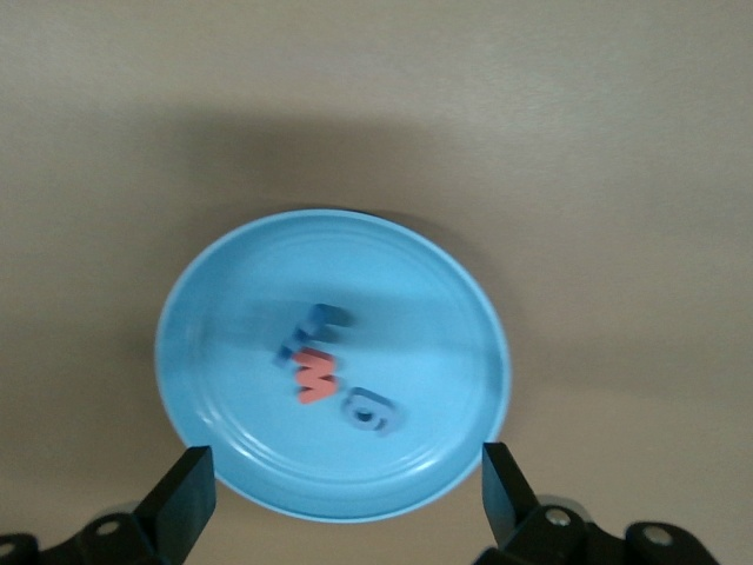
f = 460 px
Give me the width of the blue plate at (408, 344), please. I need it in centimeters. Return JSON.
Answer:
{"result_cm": 19.6}
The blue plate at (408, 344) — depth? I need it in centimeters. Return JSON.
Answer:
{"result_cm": 26.6}
